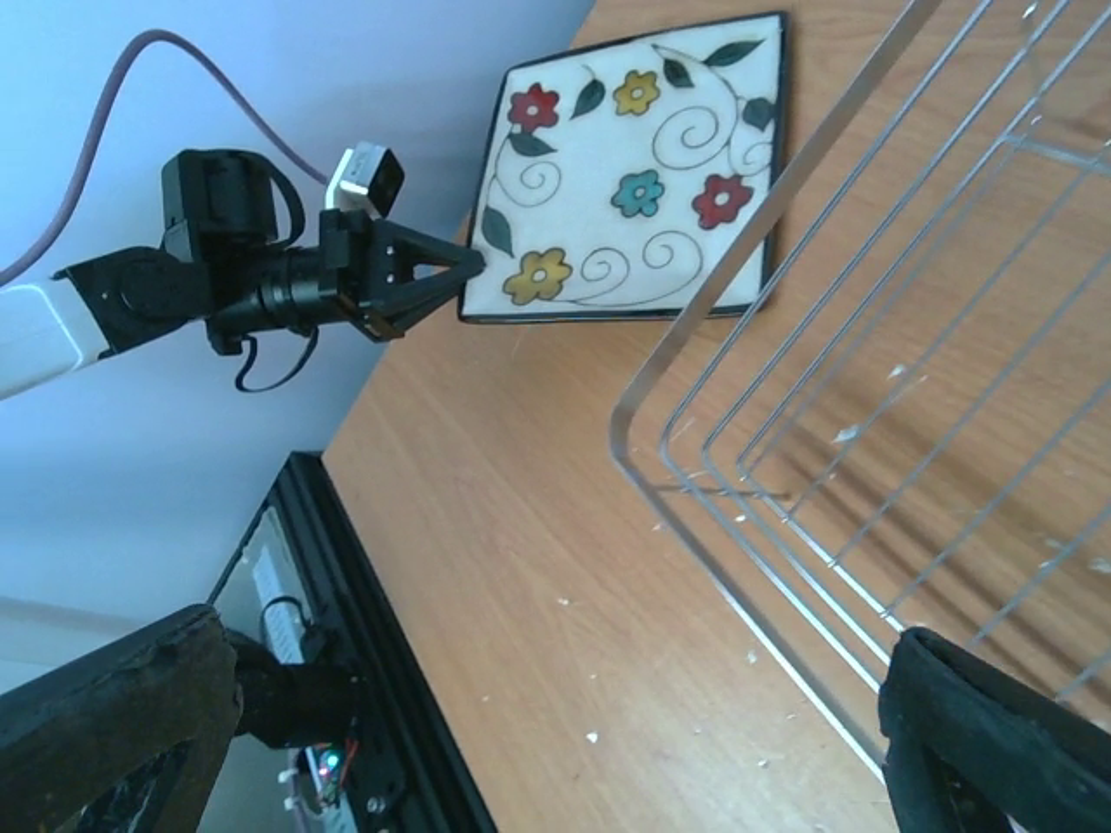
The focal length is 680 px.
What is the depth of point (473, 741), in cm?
45.8
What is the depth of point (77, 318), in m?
0.394
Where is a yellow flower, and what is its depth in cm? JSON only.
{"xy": [542, 276], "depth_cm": 48.0}
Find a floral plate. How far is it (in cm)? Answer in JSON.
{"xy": [634, 151], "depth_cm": 48.0}
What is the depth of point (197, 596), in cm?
81.9
